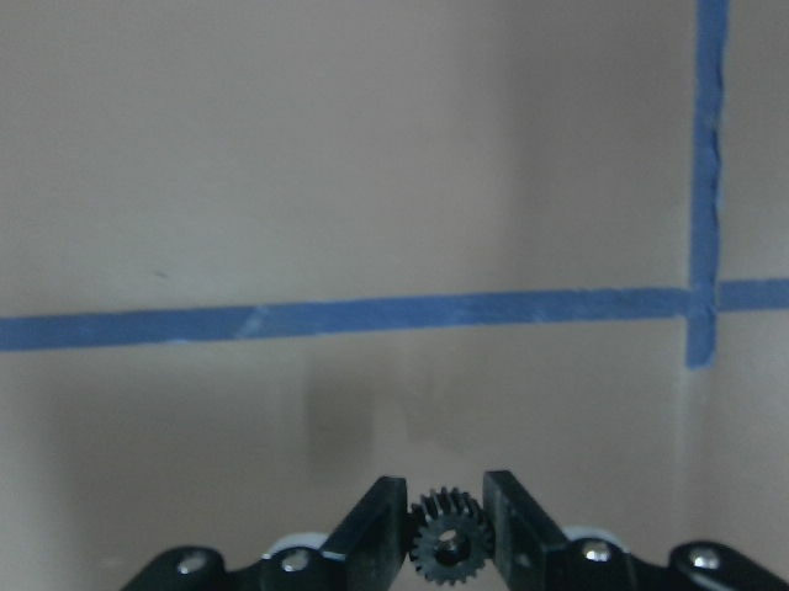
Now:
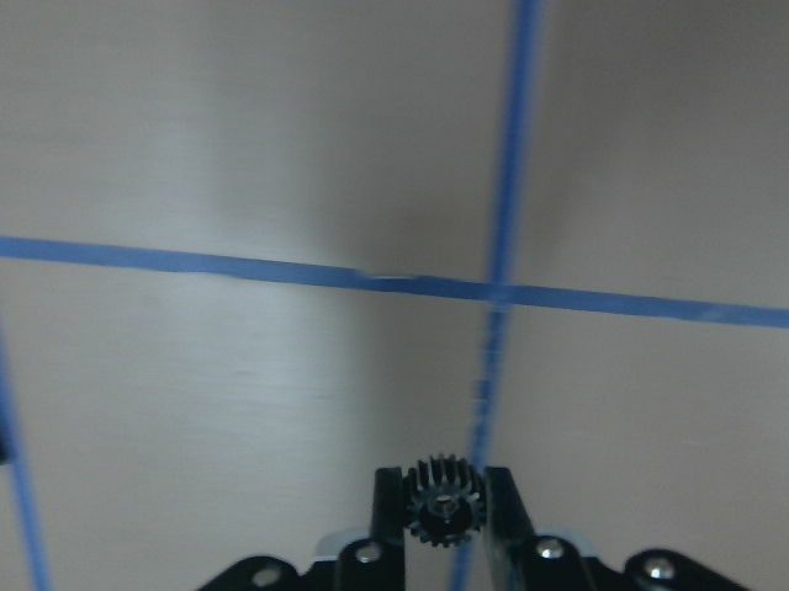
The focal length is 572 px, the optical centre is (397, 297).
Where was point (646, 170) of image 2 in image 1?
[60, 108]
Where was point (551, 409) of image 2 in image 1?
[53, 525]
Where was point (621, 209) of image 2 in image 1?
[44, 176]
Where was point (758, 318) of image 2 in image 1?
[336, 321]
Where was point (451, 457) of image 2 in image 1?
moved
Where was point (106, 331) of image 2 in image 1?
out of view
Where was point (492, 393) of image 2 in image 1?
out of view
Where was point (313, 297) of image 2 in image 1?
out of view
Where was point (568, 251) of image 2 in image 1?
out of view
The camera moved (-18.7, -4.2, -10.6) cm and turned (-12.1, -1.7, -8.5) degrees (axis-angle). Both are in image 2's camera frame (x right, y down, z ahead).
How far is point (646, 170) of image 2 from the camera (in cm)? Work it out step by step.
In image 1: (60, 108)
Lens distortion: small
Corrected for the turn = (60, 108) rotated by (12.1, 1.7, 8.5) degrees = (91, -87)
Parallax in x = 91 − 646 = -555 px
Pixels from centre = 91 − 397 = -306 px
Depth = (focal length × move right − pixels from centre × move ahead) / parallax = (572 × (-18.7) − (-306) × (-10.6)) / (-555) = (-10696.4 − 3243.6) / (-555) = -13940 / (-555) = 25.1 cm
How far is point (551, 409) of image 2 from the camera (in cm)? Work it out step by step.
In image 1: (53, 525)
Lens distortion: small
Corrected for the turn = (53, 525) rotated by (12.1, 1.7, 8.5) degrees = (73, 344)
Parallax in x = 73 − 551 = -478 px
Pixels from centre = 73 − 397 = -324 px
Depth = (focal length × move right − pixels from centre × move ahead) / parallax = (572 × (-18.7) − (-324) × (-10.6)) / (-478) = (-10696.4 − 3434.4) / (-478) = -14130.8 / (-478) = 29.6 cm
